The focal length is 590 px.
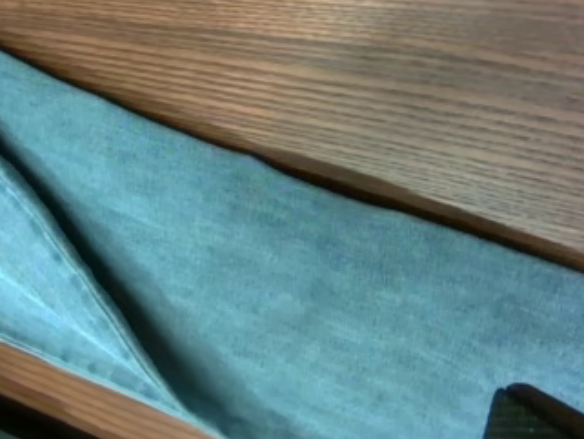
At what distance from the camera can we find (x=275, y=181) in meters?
0.268

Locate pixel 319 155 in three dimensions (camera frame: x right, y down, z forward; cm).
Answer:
(1.1, -2.8, 25.8)

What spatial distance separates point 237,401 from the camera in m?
0.337

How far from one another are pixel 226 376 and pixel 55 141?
159 mm

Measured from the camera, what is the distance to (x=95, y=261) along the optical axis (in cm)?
32.7

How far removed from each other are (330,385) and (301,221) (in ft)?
0.309

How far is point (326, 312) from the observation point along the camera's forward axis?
0.294m

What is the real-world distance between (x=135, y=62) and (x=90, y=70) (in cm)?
2.8

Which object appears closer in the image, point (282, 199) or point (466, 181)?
point (466, 181)

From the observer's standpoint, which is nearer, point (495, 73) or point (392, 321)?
point (495, 73)

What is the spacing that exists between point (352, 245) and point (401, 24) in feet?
0.318

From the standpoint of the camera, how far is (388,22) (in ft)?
0.737

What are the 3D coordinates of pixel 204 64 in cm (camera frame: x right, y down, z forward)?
(-3.9, -6.8, 25.6)

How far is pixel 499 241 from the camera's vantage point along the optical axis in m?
0.251

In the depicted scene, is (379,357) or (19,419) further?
(19,419)

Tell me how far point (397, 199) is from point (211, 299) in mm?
114

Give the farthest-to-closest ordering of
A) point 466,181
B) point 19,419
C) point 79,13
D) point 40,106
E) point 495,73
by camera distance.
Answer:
point 19,419 → point 40,106 → point 79,13 → point 466,181 → point 495,73

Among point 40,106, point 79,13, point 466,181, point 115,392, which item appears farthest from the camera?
point 115,392

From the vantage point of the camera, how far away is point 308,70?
0.242 meters

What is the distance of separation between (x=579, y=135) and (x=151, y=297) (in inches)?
8.62

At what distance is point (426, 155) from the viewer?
0.244 m

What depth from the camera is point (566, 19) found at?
20.7cm

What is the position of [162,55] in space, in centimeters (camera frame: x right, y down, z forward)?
(-5.9, -7.4, 26.0)
